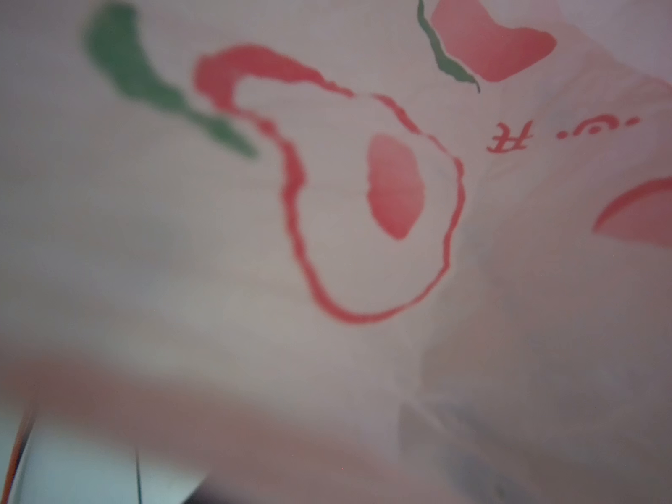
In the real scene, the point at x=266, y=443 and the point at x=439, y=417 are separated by 0.08m, point to point.
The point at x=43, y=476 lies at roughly 0.24m from the camera.
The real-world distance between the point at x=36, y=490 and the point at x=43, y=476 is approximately 0.01m.
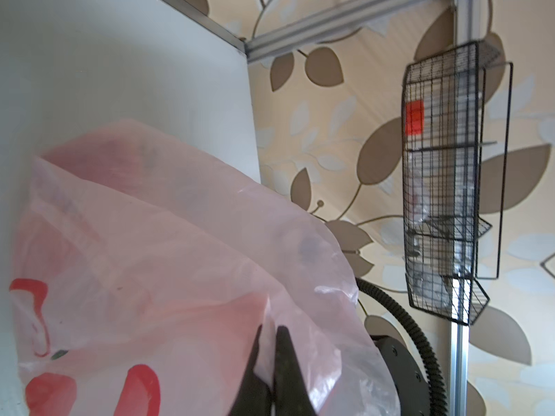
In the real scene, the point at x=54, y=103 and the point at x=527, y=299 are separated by 0.77m, point to point.
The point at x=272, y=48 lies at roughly 0.53m from the camera.
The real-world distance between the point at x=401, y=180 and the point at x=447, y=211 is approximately 0.10m.
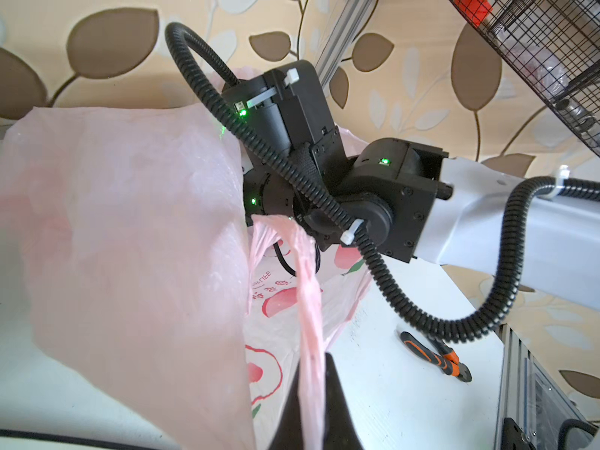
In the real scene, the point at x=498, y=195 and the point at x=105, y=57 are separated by 0.43m, point to point.
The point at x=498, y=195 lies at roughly 0.14m from the camera.
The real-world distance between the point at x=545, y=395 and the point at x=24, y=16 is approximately 0.97m.
